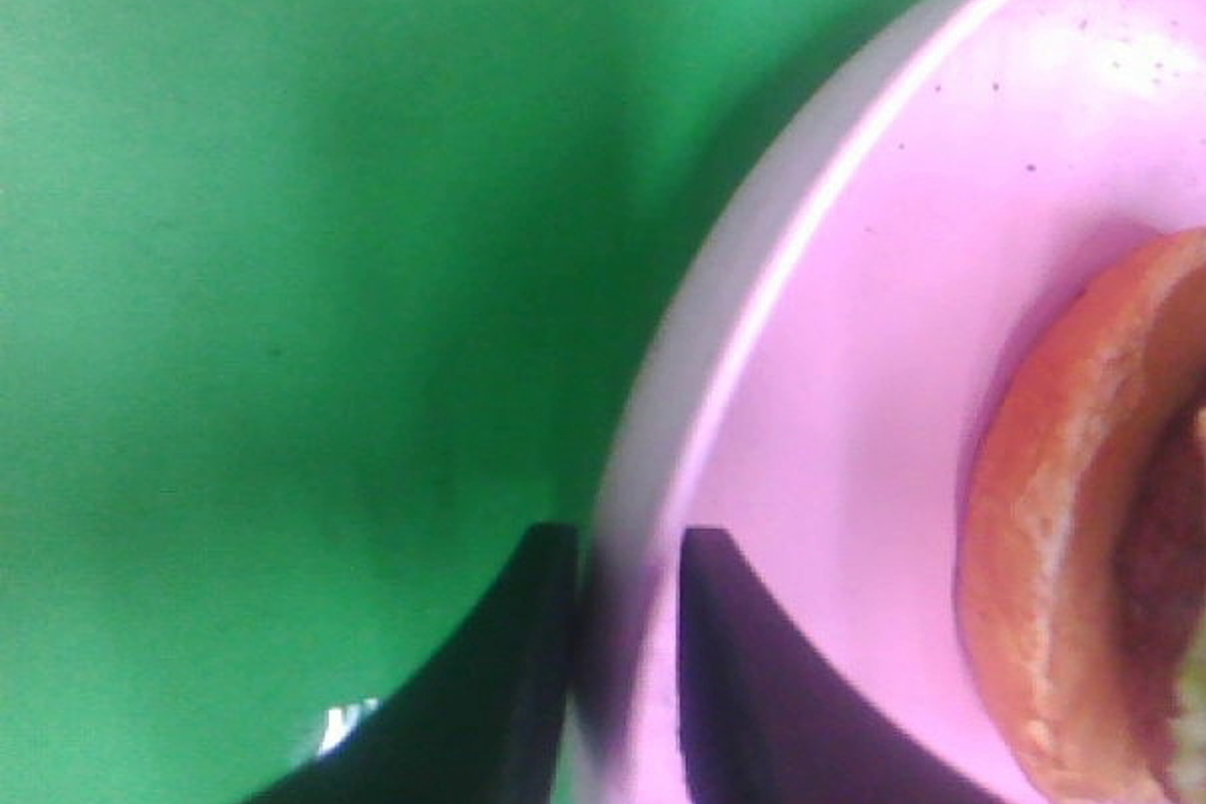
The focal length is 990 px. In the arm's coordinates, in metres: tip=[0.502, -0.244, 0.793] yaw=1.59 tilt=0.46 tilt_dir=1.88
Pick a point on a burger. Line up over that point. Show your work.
Burger: pixel (1117, 555)
Where the gripper would land: (543, 503)
Error right in the image ≈ 0.072 m
Error up in the image ≈ -0.004 m
Image right, in the arm's axes = (cos(yaw), sin(yaw)) = (cos(1.59), sin(1.59)) = (-0.019, 1.000)
Image up, in the arm's axes = (-sin(yaw), cos(yaw)) = (-1.000, -0.019)
Move = error right × image right + error up × image up = 0.072 × (-0.019, 1.000) + (-0.004) × (-1.000, -0.019) = (0.003, 0.072) m
New position = tip + move = (0.502, -0.244) + (0.003, 0.072) = (0.505, -0.172) m
Length of the move = √(0.003² + 0.072²) = 0.072 m
Lined up to begin with (within 0.02 m)? 0.072 ≥ 0.02, so no
